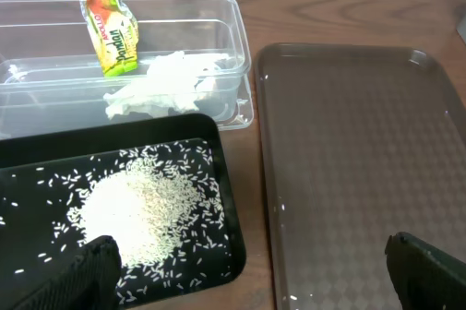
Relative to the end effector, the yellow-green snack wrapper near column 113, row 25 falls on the left.
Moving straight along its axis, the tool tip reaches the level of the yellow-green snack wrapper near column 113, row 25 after 31.7 cm.
